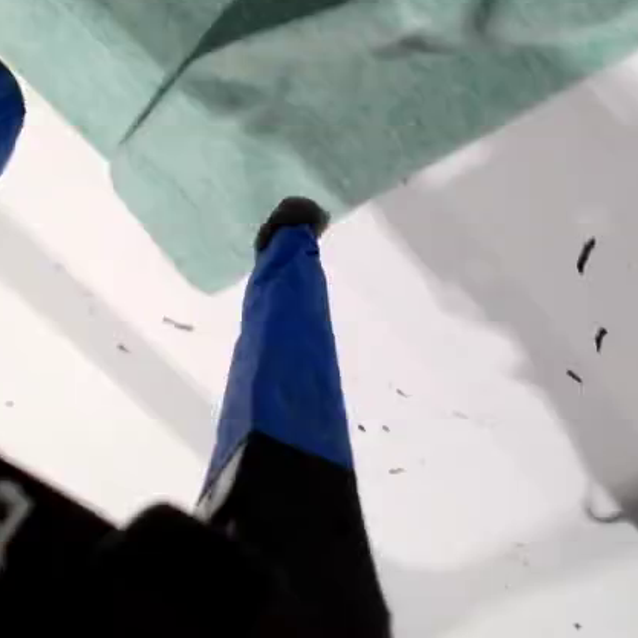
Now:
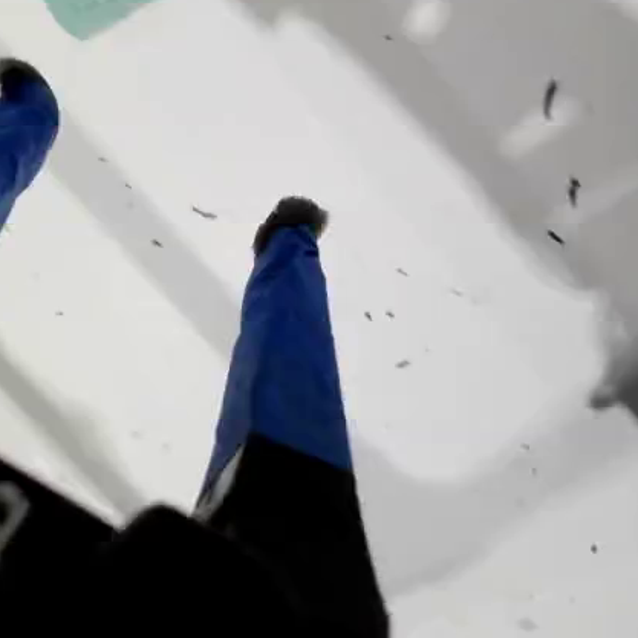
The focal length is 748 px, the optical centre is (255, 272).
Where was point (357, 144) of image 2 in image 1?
[362, 277]
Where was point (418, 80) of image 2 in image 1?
[437, 225]
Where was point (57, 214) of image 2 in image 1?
[6, 314]
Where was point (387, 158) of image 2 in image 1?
[396, 292]
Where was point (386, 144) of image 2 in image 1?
[395, 280]
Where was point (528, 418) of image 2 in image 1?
[525, 522]
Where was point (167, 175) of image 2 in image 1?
[139, 287]
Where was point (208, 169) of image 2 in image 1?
[188, 285]
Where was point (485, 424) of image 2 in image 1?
[480, 525]
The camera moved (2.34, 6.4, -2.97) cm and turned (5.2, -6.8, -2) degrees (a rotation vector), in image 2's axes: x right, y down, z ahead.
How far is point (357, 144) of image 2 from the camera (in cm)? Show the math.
Match in image 1: (362, 277)
Lens distortion: small
Corrected for the turn = (362, 277) rotated by (-5.2, 6.8, 2) degrees = (454, 352)
Shift in y = 352 - 144 = 208 px
Pixels from centre = 352 - 272 = 80 px
Depth = (focal length * move down - pixels from centre * move ahead) / shift = (748 * 6.4 - 80 * (-2.97)) / 208 = (4787.2 - (-237.6)) / 208 = 5024.8 / 208 = 24.2 cm
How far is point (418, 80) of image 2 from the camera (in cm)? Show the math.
Match in image 1: (437, 225)
Lens distortion: small
Corrected for the turn = (437, 225) rotated by (-5.2, 6.8, 2) degrees = (534, 301)
Shift in y = 301 - 80 = 221 px
Pixels from centre = 301 - 272 = 29 px
Depth = (focal length * move down - pixels from centre * move ahead) / shift = (748 * 6.4 - 29 * (-2.97)) / 221 = (4787.2 - (-86.13)) / 221 = 4873.33 / 221 = 22.1 cm
